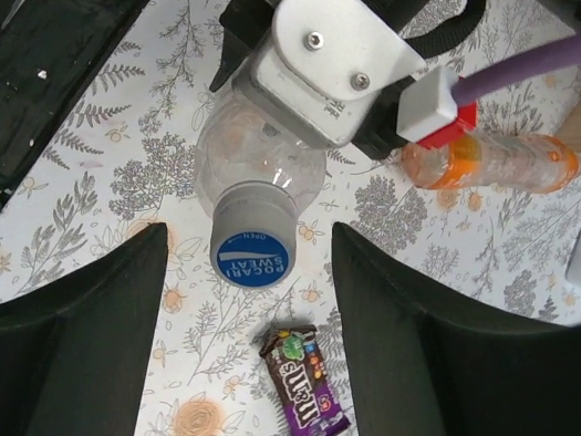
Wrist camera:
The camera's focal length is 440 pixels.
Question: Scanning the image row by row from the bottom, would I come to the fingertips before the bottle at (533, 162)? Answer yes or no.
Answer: yes

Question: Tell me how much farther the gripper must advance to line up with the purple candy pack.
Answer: 51 millimetres

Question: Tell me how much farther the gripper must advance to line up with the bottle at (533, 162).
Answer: 191 millimetres

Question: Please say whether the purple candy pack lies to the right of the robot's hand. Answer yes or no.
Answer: yes

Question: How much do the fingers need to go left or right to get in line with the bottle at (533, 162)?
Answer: right: 265 millimetres

